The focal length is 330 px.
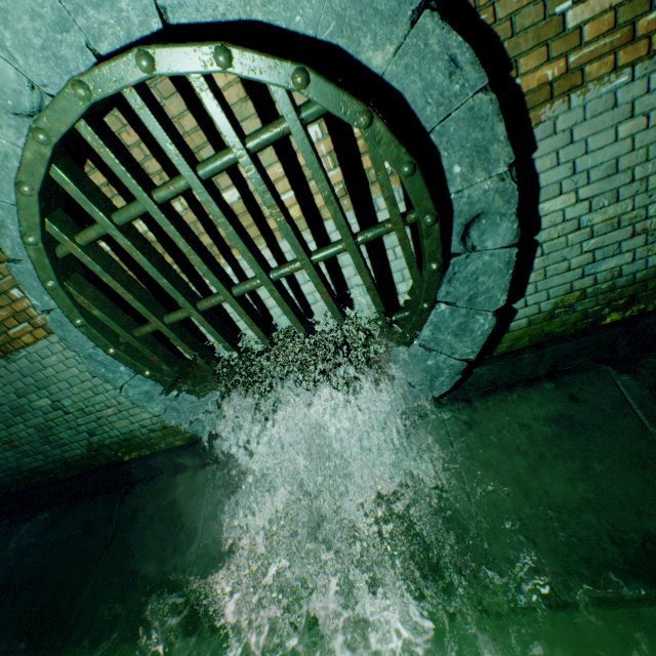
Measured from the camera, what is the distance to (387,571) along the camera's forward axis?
7.48 feet

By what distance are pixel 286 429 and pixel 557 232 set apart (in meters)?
2.60

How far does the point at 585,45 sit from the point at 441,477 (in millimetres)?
2830

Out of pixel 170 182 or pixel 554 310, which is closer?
pixel 170 182

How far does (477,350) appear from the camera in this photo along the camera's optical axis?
2.40 meters

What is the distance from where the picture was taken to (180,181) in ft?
5.73

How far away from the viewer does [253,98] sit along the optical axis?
1.92 m

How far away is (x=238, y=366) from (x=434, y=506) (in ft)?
6.28

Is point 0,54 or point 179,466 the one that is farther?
point 179,466

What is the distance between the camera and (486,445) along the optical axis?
101 inches

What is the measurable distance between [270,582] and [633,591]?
2305 millimetres

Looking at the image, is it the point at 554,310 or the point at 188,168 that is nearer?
the point at 188,168

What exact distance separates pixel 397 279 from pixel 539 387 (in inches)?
56.5

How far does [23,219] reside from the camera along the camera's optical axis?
1776 mm

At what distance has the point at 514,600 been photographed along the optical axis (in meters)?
1.90

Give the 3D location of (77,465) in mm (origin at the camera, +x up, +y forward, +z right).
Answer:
(-1693, 4027, -3077)

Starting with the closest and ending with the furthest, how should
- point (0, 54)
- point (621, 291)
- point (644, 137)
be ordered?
point (0, 54) → point (644, 137) → point (621, 291)

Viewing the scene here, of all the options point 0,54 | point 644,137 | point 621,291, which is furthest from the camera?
point 621,291

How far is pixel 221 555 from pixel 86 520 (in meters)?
2.13

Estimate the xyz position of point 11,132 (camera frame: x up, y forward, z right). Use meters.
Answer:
(1.06, 1.78, -1.72)

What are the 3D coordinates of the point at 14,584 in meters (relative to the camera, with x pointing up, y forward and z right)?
(-2.92, 3.73, -3.56)

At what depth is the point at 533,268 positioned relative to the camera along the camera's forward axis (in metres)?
2.36

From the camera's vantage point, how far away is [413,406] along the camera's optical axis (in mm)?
2715
